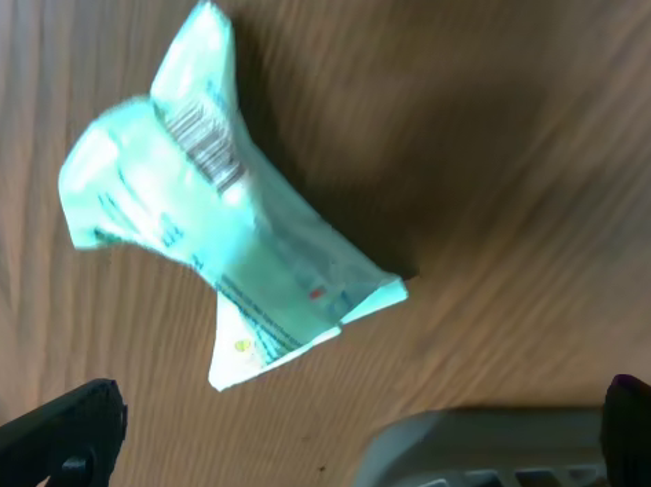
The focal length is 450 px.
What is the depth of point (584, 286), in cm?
22.9
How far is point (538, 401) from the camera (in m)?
0.29
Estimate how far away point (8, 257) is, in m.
0.16
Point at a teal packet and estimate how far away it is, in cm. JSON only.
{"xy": [174, 187], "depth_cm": 11.1}
